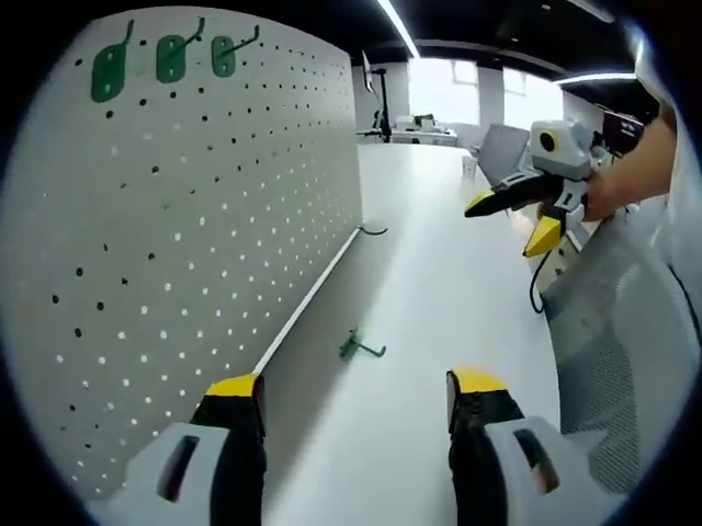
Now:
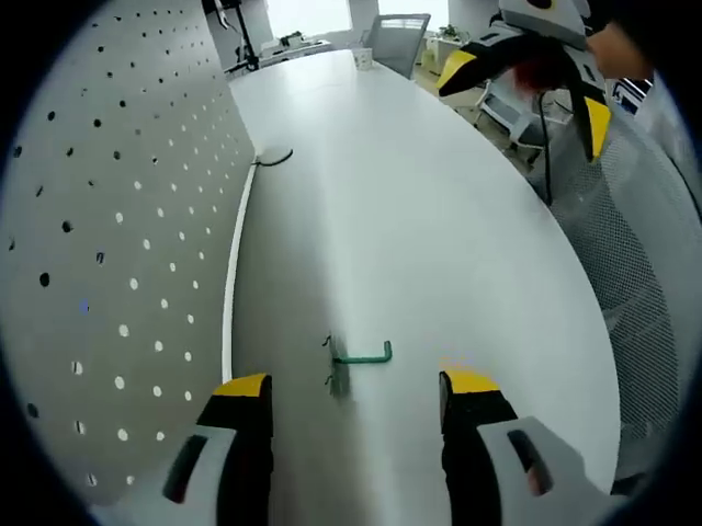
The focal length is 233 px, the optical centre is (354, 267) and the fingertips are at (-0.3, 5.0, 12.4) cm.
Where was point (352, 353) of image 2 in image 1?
[364, 342]
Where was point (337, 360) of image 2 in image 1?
[353, 341]
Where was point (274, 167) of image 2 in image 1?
[371, 236]
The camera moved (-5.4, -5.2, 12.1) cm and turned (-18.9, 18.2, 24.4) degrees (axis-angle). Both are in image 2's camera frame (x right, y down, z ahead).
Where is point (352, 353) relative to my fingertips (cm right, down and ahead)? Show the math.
Match in image 1: (364, 342)
Lens distortion: small
With the camera's turn undone = (364, 342) rotated by (18.9, -18.2, -24.4) degrees = (305, 270)
Parallax in y = 270 - 353 = -83 px
Pixels from centre = 270 - 267 = 3 px
Depth = (focal length · move down - pixels from centre · move ahead) / parallax = (233 · (-5.2) - 3 · 12.1) / (-83) = (-1211.6 - 36.3) / (-83) = -1247.9 / (-83) = 15.0 cm
Right of the camera ≈ -0.1 cm
Down from the camera ≈ 5.9 cm
From the fingertips = (right, down, depth) - fingertips = (-0.1, 5.9, 15.0) - (-0.3, 5.0, 12.4) = (0.2, 0.9, 2.6) cm
Between the fingers? no
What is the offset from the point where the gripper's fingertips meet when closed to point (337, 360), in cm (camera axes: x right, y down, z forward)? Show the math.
Match in image 1: (353, 341)
Lens distortion: small
With the camera's turn undone = (353, 341) rotated by (18.9, -18.2, -24.4) degrees = (295, 274)
Parallax in y = 274 - 360 = -86 px
Pixels from centre = 274 - 267 = 7 px
Depth = (focal length · move down - pixels from centre · move ahead) / parallax = (233 · (-5.2) - 7 · 12.1) / (-86) = (-1211.6 - 84.7) / (-86) = -1296.3 / (-86) = 15.1 cm
Right of the camera ≈ -1.1 cm
Down from the camera ≈ 6.4 cm
From the fingertips = (right, down, depth) - fingertips = (-1.1, 6.4, 15.1) - (-0.3, 5.0, 12.4) = (-0.8, 1.4, 2.7) cm
Between the fingers? no
